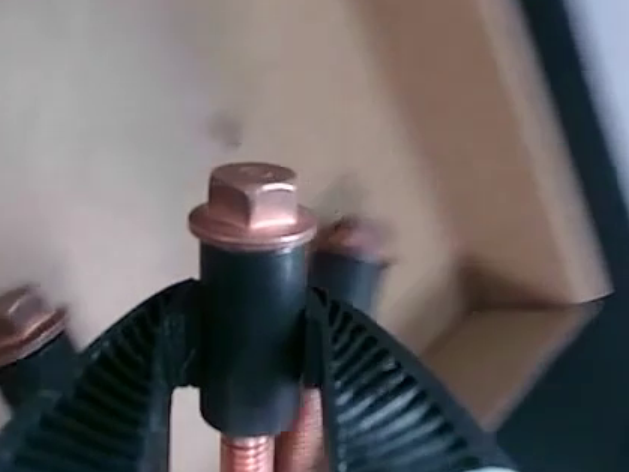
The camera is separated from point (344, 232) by 8.1 in.
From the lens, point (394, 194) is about 8.7 in away.
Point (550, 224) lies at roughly 8.6 in from the camera.
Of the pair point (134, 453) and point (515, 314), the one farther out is point (515, 314).
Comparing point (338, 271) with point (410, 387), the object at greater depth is point (338, 271).
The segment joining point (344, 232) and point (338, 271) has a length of 0.5 in.
